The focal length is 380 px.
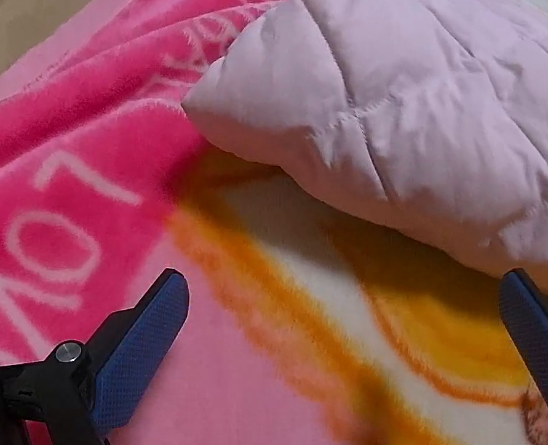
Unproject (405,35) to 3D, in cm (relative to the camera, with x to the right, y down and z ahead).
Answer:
(5.4, -7.8, 13.8)

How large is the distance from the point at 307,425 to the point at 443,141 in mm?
125

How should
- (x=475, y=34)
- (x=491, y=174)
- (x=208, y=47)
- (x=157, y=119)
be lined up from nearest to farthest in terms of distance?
1. (x=491, y=174)
2. (x=475, y=34)
3. (x=157, y=119)
4. (x=208, y=47)

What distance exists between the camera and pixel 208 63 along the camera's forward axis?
244mm

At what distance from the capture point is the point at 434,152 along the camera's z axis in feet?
0.433

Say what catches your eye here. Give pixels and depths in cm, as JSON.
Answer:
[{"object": "pale pink quilted garment", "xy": [464, 142], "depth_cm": 13.1}]

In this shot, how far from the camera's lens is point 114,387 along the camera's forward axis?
0.075m

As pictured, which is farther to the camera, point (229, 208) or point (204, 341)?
point (229, 208)

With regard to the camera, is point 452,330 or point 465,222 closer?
point 465,222

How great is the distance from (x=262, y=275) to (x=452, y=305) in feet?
0.327

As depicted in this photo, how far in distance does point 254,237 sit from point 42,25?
0.884 ft

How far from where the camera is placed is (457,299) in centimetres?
18.2

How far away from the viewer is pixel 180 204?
181 mm

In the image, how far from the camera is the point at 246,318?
15.9cm

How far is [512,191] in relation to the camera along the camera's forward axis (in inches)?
5.21

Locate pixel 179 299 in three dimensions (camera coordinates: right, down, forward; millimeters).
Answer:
(-29, 24, 113)

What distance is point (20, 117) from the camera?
0.553 feet

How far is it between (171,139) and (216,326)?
4.02 inches
